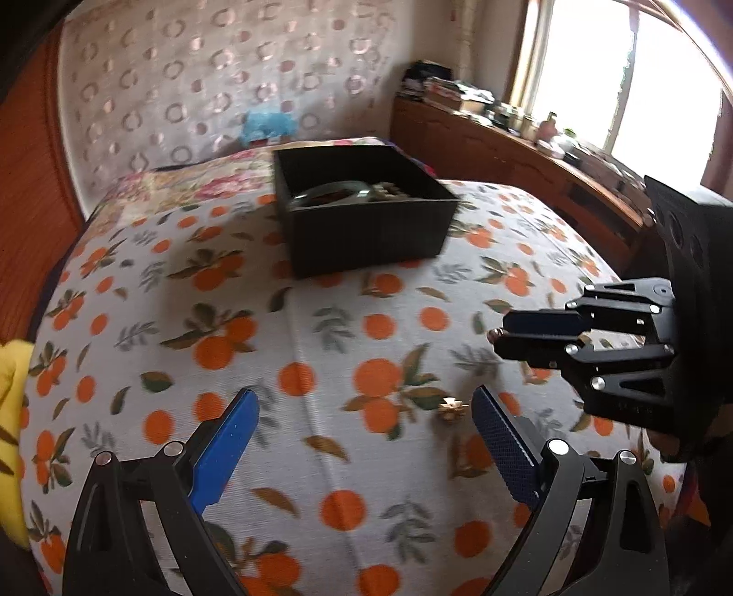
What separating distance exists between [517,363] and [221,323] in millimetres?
200

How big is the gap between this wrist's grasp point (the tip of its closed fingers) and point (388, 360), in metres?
0.037

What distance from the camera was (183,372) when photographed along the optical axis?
0.140 meters

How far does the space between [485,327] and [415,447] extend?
10.3 cm

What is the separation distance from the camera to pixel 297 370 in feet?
0.501

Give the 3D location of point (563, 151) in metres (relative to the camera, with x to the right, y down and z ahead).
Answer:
(1.028, -0.832, 1.019)

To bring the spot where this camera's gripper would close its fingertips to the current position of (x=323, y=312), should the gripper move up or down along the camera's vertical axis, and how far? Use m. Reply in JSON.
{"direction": "up", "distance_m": 0.035}

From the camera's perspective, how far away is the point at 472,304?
0.203 meters

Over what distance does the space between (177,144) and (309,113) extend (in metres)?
0.959

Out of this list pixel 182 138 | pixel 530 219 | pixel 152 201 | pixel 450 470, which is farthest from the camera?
pixel 182 138

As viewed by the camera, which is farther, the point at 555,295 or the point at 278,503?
the point at 555,295

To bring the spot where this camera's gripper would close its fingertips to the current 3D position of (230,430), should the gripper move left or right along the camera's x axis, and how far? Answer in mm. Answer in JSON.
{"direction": "left", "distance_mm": 47}

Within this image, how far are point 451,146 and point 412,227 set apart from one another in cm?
169.4

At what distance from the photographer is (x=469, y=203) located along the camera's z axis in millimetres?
318

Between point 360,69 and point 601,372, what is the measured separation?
7.294 ft

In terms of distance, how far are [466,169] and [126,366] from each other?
5.812 feet

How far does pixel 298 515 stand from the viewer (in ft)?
0.338

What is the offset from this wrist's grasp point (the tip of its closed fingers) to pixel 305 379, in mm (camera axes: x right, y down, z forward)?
(-33, 2, 19)

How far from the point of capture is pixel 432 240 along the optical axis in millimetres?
215

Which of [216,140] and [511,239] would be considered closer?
[511,239]

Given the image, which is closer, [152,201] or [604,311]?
[604,311]

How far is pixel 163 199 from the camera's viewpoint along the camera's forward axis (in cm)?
81.9

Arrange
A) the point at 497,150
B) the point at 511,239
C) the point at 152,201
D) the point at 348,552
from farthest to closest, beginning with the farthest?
1. the point at 497,150
2. the point at 152,201
3. the point at 511,239
4. the point at 348,552

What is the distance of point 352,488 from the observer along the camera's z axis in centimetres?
11.5

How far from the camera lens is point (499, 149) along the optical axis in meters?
1.198

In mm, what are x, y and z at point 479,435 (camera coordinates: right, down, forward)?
(64, 69, 138)

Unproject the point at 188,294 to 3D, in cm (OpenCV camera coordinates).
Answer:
(-13.0, -1.3, 17.6)
